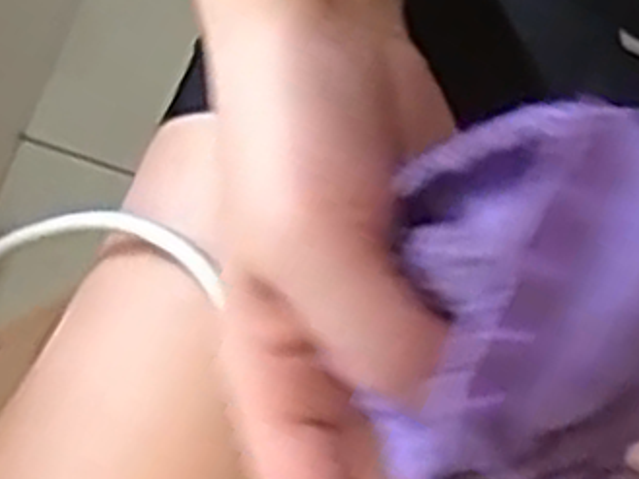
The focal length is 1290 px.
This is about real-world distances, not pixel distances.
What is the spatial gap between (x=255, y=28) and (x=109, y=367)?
0.493ft

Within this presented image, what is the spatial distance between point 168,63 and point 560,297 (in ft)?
2.174

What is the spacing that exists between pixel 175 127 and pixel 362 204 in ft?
0.649

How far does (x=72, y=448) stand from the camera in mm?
404

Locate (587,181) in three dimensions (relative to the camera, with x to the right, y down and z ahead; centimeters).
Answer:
(5.0, -1.1, 23.8)

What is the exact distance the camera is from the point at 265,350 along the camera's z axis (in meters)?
0.292

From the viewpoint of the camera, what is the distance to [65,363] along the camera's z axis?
0.432 m

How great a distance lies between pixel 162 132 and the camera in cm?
46.8

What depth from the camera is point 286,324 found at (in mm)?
287

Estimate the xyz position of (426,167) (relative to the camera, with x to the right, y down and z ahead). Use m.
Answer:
(0.023, -0.016, 0.280)

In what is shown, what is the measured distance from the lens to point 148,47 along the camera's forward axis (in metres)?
0.870

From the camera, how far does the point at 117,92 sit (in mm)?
868

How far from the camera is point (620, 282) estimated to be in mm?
241

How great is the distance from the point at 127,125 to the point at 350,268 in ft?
2.041

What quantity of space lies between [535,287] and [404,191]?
0.047 metres

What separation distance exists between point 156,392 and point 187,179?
7.5cm

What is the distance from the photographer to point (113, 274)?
43.8cm

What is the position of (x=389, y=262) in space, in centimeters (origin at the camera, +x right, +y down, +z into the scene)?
(1.5, 0.5, 27.2)
